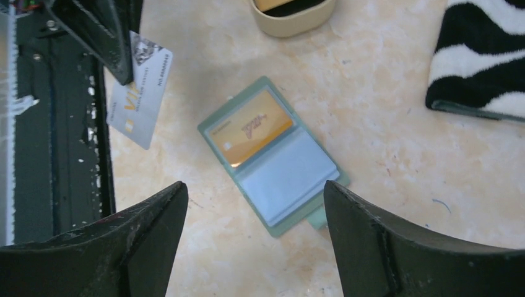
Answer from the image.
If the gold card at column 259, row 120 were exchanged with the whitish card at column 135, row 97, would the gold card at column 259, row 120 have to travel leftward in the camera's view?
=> yes
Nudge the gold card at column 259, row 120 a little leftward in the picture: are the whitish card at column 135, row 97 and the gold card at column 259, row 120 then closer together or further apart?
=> closer together
